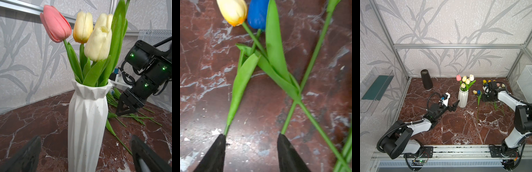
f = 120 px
State the gripper-frame displacement from the fingertips to the cream tulip @ 231,6. [cm] Answer in a sentence. Answer: The fingertips need to go 2.0cm to the left, 9.2cm up and 9.5cm forward.
Does reaching the blue tulip @ 259,6 mean moving the hand left or right? Tell me briefly. Answer: Going by the photo, right.
Based on the hand-eye camera, up or down to aim at the blue tulip @ 259,6? Tell me briefly. Answer: Up.
Looking down the gripper's axis, how far ahead of the tips is the blue tulip @ 259,6? [cm] Tell me briefly. Answer: Something like 9.0cm.
